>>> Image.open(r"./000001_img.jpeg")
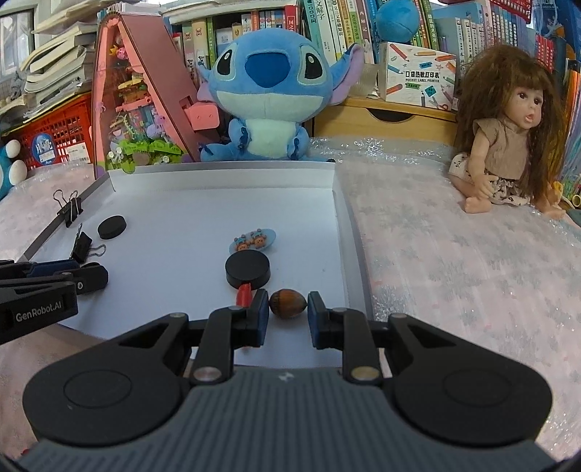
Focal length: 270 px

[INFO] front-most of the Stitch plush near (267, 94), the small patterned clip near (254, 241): the small patterned clip
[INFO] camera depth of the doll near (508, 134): 0.257 meters
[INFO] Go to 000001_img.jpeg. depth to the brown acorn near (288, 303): 0.166 meters
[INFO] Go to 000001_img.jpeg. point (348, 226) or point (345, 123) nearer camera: point (348, 226)
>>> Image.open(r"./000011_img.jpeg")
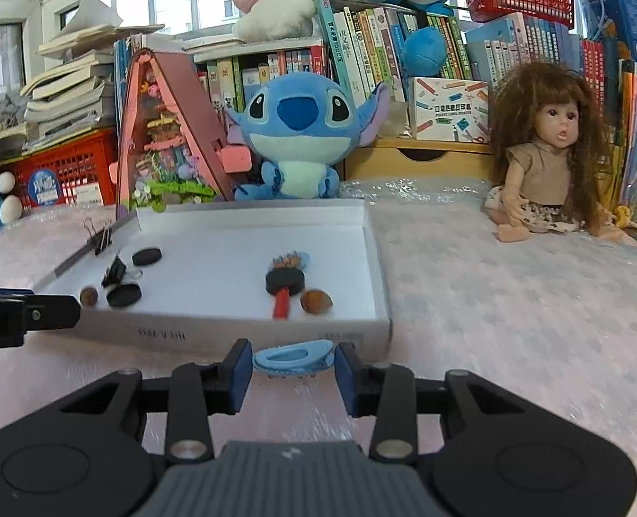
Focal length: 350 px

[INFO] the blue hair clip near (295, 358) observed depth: 0.139 meters
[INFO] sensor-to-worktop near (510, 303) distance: 0.271 meters
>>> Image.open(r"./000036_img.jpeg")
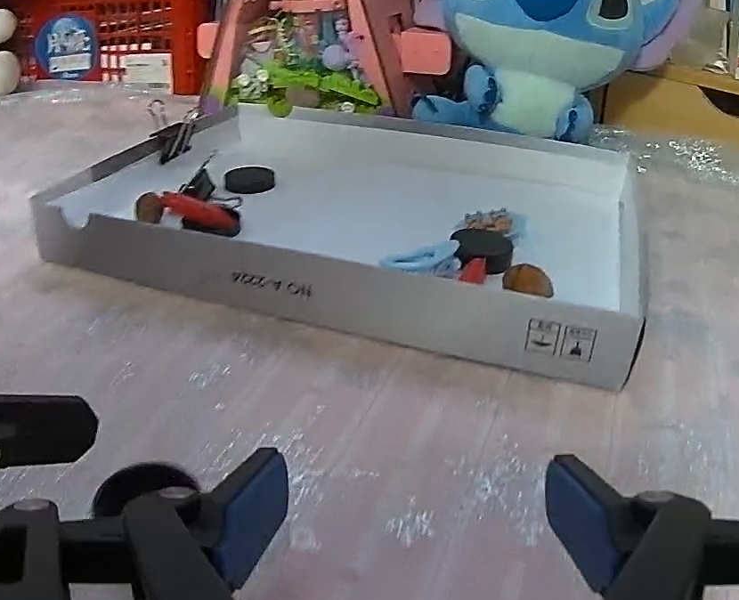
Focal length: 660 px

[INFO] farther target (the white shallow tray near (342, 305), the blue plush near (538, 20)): the blue plush
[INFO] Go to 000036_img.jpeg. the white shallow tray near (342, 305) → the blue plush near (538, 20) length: 0.268 meters
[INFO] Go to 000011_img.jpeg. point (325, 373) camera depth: 0.216 meters
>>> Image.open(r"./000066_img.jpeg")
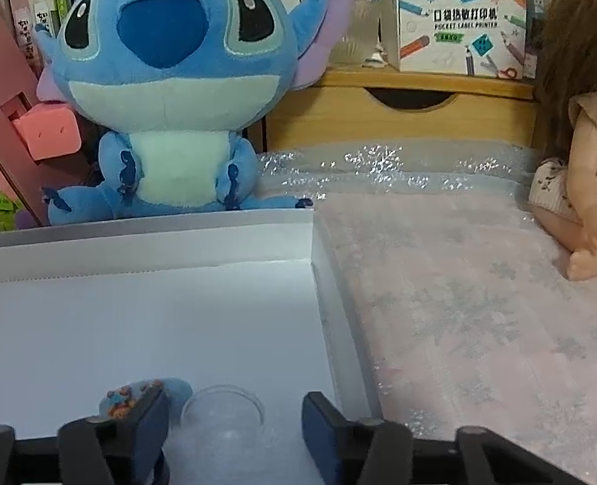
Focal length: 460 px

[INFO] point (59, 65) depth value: 0.240 meters
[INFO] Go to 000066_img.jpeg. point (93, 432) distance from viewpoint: 0.079 meters
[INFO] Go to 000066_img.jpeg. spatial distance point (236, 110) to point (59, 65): 0.112 meters
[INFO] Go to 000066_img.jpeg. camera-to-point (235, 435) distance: 0.169 meters
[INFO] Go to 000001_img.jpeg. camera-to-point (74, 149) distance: 0.396 meters
